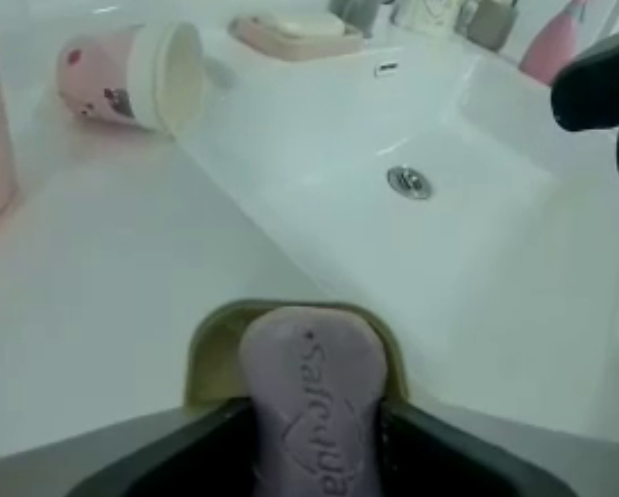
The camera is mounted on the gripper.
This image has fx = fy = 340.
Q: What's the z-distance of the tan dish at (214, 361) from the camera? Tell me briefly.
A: The camera is separated from the tan dish at (214, 361) by 11.2cm.
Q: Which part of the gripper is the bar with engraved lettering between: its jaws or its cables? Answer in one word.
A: Jaws
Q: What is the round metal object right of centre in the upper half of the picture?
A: A sink drain
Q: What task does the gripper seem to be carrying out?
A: It is picking up or placing a bar of soap at a soap dish beside the sink.
